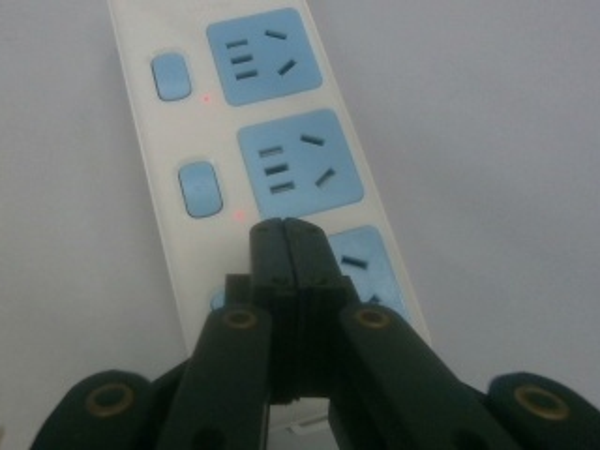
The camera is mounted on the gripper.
What's the overall length of the blue switch located at [195, 173] in cm? Round it. 2 cm
How far from the camera would you say the blue switch located at [195, 173] is in cm? Round it. 13 cm
What's the z-distance of the power strip from the camera in cm? Round it. 13 cm
